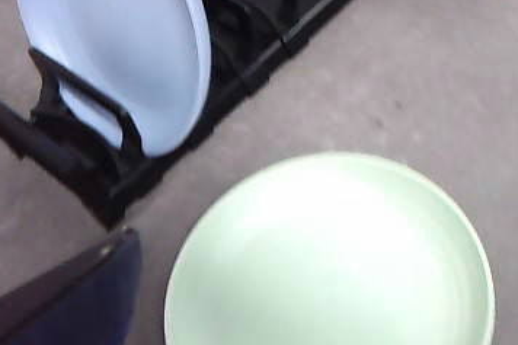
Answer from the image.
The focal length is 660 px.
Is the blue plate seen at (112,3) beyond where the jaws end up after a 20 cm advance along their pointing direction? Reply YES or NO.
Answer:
YES
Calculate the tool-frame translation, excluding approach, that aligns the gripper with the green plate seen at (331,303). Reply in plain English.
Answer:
Move 1.1 cm left and 18.8 cm down.
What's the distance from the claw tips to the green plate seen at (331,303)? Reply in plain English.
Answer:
30.1 cm away.
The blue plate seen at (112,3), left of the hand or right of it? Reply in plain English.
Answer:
Left, I think.
